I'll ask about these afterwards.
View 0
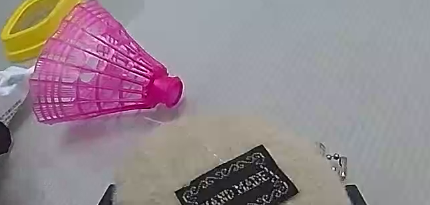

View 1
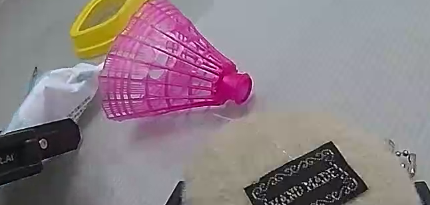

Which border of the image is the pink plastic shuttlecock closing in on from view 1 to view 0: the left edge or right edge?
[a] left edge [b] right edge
a
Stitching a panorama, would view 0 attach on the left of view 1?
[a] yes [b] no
b
